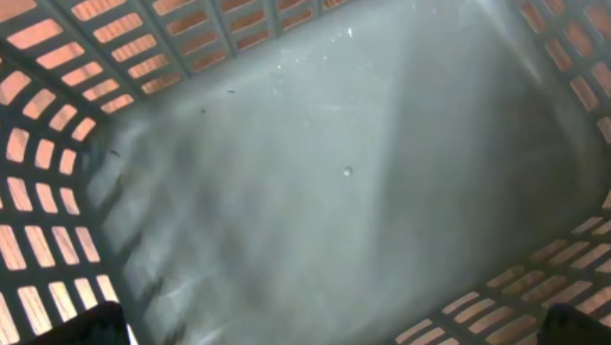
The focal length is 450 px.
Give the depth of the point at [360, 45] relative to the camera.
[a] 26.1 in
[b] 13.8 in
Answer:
b
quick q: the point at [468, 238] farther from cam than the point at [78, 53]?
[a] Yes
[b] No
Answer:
a
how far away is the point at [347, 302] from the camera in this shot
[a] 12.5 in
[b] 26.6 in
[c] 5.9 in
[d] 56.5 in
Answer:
a
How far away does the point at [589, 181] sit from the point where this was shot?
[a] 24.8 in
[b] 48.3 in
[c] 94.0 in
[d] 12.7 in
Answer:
d
